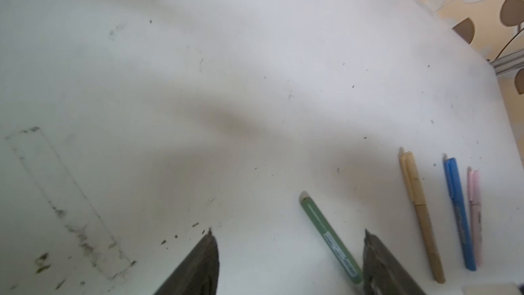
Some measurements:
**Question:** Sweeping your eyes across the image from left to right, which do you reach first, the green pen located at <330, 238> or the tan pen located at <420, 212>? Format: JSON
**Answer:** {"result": "the green pen"}

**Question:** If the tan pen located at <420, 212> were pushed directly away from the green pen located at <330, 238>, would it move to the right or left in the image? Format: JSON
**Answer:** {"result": "right"}

